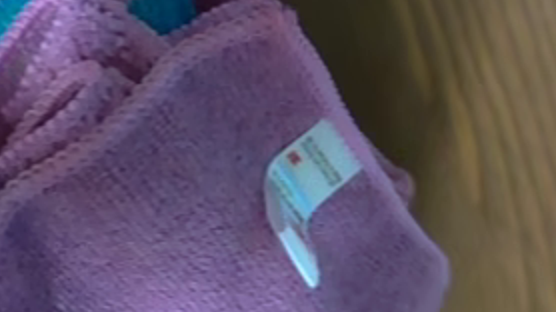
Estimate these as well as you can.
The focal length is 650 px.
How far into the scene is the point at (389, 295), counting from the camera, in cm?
19 cm or so.
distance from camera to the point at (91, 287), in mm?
Approximately 133 mm.
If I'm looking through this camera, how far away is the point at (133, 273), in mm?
The depth is 139 mm.
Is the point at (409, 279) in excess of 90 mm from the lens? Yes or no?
Yes.
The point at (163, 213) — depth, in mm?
140 mm or so.
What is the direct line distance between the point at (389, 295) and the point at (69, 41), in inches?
Roughly 4 in.
